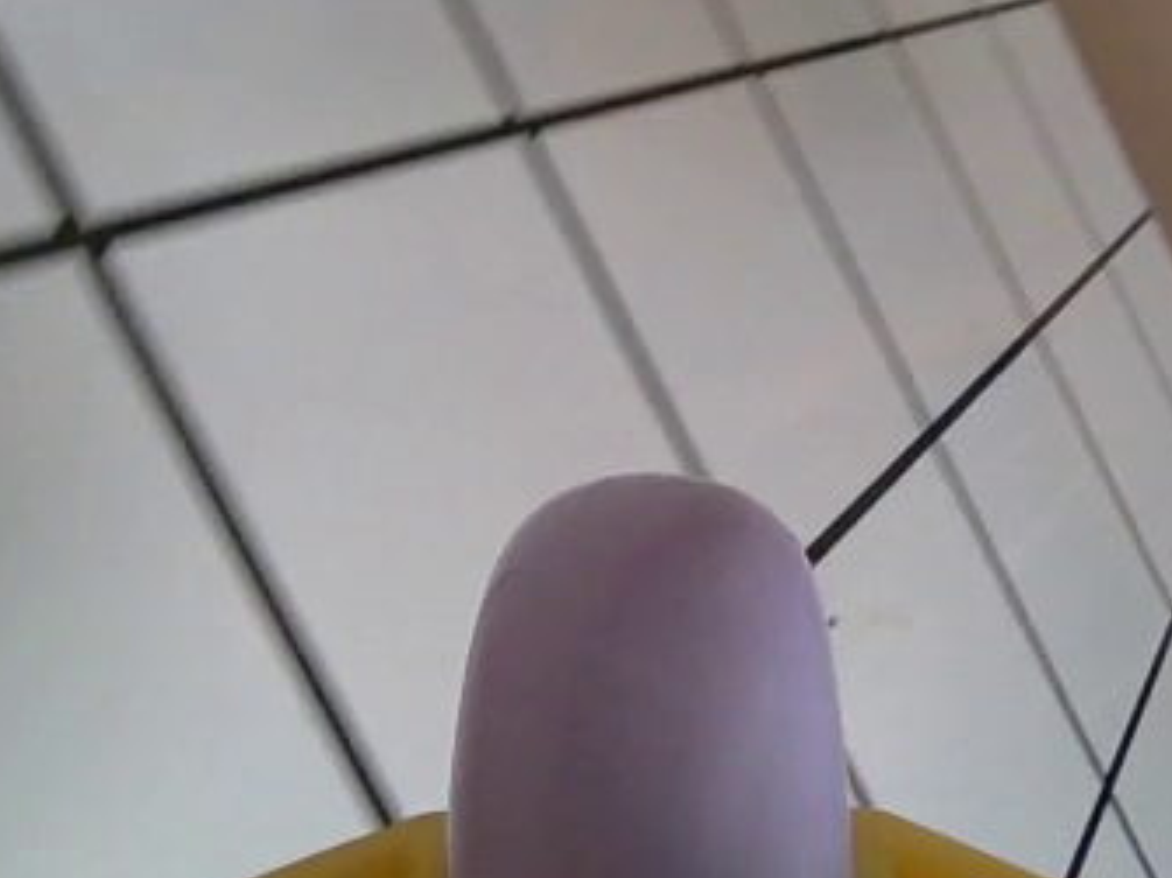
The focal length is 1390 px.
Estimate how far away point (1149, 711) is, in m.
0.385
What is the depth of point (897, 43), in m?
0.421
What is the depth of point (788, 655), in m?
0.071
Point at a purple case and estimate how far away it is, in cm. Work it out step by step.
Location: (652, 743)
Edges: (449, 843), (851, 843)
Size in the image = 851 - 449 = 402 px
Actual size ≈ 2.0 cm
Distance = focal length × actual size / size in the image = 1390 × 2.0 / 402 = 6.9 cm
